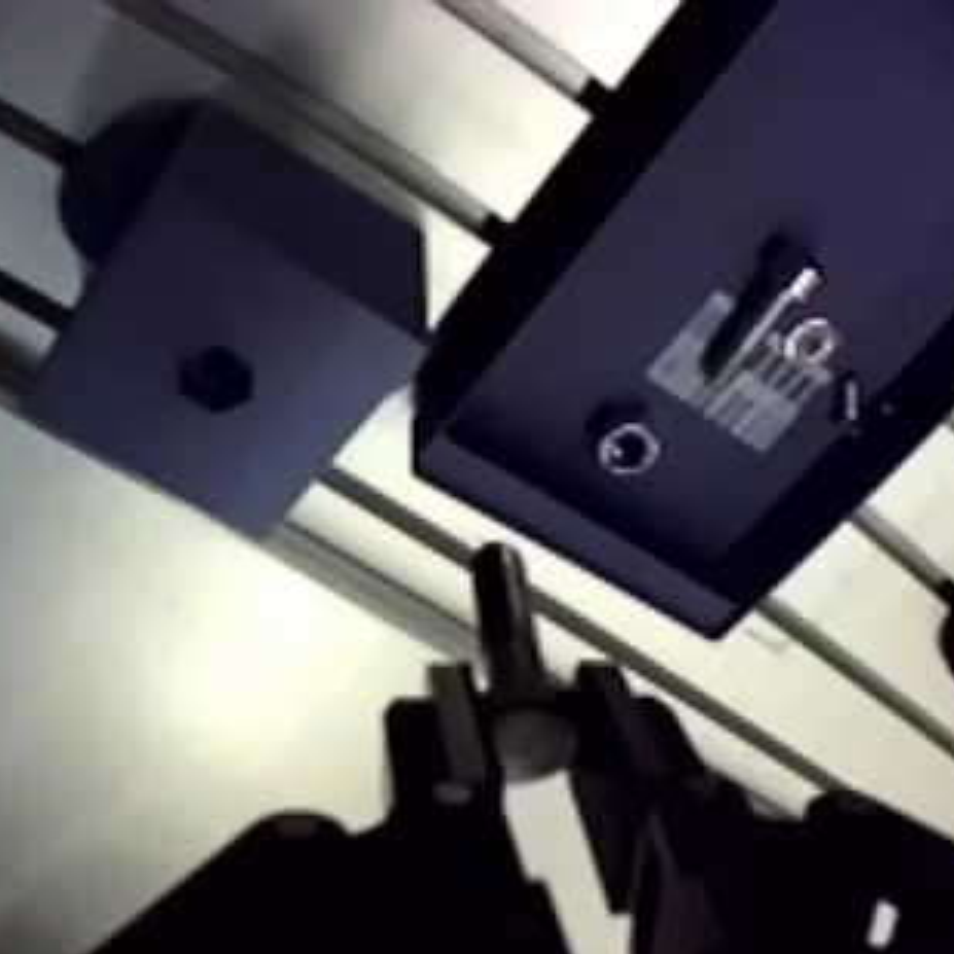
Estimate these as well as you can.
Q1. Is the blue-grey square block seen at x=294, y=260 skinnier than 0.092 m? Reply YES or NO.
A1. YES.

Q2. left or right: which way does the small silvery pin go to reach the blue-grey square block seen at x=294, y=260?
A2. Left.

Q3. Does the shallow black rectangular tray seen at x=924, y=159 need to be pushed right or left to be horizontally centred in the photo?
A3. Left.

